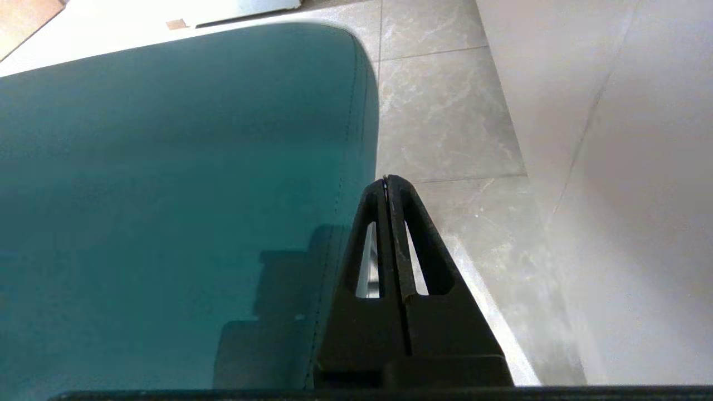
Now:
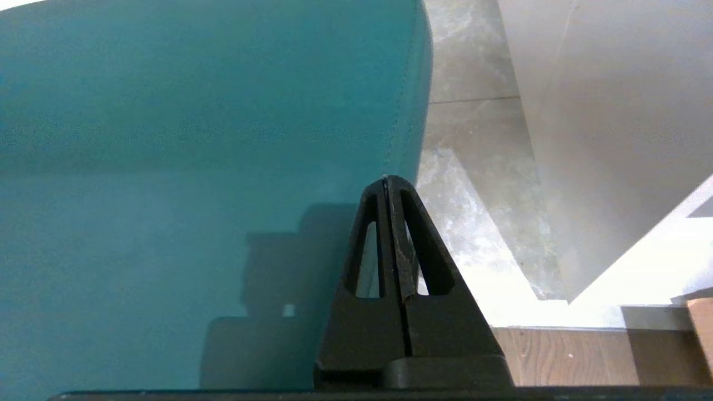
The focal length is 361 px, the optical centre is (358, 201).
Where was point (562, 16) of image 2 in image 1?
[578, 119]
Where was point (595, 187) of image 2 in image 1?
[639, 340]
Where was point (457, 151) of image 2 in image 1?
[463, 237]
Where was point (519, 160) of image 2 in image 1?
[532, 250]
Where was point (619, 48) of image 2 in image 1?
[661, 189]
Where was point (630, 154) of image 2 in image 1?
[692, 328]
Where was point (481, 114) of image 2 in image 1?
[487, 194]
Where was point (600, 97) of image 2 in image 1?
[637, 233]
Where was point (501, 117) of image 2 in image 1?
[508, 197]
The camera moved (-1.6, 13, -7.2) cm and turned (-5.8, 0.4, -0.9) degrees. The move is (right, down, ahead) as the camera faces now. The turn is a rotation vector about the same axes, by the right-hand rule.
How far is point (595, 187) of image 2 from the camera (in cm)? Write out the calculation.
Match in image 1: (639, 340)
Lens distortion: small
Without the rotation = (639, 340) rotated by (5.8, -0.4, 0.9) degrees = (624, 303)
Disparity in y = 303 - 187 = 116 px
Pixels from centre = 303 - 201 = 102 px
Depth = (focal length × move down - pixels from centre × move ahead) / disparity = (361 × 13 - 102 × (-7.2)) / 116 = (4693 - (-734.4)) / 116 = 5427.4 / 116 = 46.8 cm
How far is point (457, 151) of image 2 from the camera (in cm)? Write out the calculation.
Match in image 1: (463, 237)
Lens distortion: small
Without the rotation = (463, 237) rotated by (5.8, -0.4, 0.9) degrees = (459, 202)
Disparity in y = 202 - 151 = 51 px
Pixels from centre = 202 - 201 = 1 px
Depth = (focal length × move down - pixels from centre × move ahead) / disparity = (361 × 13 - 1 × (-7.2)) / 51 = (4693 - (-7.2)) / 51 = 4700.2 / 51 = 92.2 cm
